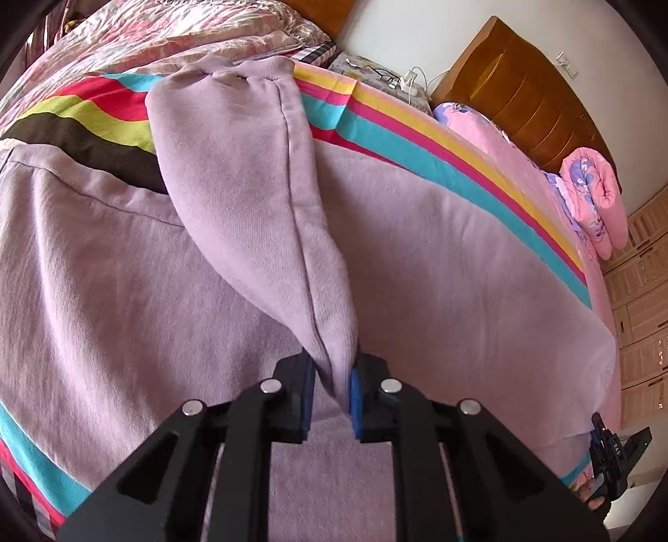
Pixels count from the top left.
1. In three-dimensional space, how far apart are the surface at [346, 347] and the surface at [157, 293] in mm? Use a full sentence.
The actual distance between the surface at [346, 347] and the surface at [157, 293] is close to 92 mm.
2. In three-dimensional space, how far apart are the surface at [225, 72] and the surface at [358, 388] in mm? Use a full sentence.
The actual distance between the surface at [225, 72] and the surface at [358, 388] is close to 285 mm.
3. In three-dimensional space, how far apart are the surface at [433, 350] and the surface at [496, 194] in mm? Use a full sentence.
The actual distance between the surface at [433, 350] and the surface at [496, 194] is close to 260 mm.
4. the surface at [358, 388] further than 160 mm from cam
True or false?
false
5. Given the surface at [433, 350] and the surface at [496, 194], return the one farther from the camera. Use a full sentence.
Between the surface at [433, 350] and the surface at [496, 194], the greater distance from the camera belongs to the surface at [496, 194].
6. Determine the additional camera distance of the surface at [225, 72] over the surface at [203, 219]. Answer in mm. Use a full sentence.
The additional distance from the camera to the surface at [225, 72], beyond the surface at [203, 219], is 67 mm.
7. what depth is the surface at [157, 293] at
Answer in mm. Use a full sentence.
Looking through the camera, the surface at [157, 293] is about 103 mm away.
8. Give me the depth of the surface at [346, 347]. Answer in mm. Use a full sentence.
The camera is separated from the surface at [346, 347] by 98 mm.
